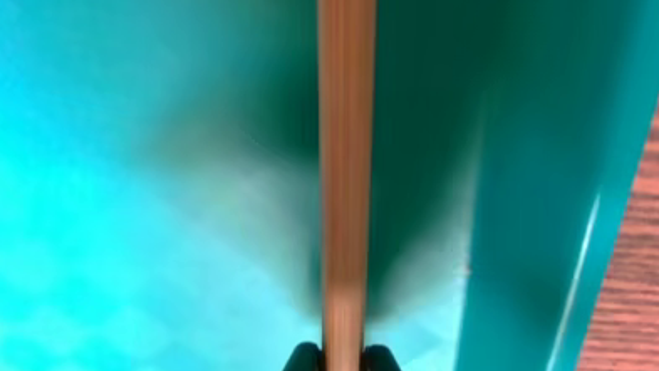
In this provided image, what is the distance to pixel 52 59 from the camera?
0.264 ft

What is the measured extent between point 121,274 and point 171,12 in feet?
0.168

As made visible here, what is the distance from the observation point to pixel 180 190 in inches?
3.60

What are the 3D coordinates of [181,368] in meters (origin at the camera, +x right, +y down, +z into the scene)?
(-0.031, 0.038, 0.115)

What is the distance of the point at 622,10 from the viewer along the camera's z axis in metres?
0.070

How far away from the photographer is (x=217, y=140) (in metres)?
0.086

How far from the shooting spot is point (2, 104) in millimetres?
85

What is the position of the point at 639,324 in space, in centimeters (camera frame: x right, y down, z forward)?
(6.0, 2.7, 10.3)

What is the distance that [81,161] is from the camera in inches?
3.51

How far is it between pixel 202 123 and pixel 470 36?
4.2cm

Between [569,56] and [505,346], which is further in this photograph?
[505,346]

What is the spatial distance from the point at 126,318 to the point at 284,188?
0.147 feet

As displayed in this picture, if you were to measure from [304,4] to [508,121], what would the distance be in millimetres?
34

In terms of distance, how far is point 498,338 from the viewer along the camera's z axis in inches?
4.04

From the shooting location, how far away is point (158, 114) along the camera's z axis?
0.084 metres

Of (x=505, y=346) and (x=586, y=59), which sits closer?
(x=586, y=59)

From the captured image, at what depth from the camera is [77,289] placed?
0.343 ft

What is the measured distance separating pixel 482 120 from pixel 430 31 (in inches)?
0.62

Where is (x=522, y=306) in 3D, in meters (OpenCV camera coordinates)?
(0.035, 0.022, 0.098)

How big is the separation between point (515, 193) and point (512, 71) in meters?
0.021
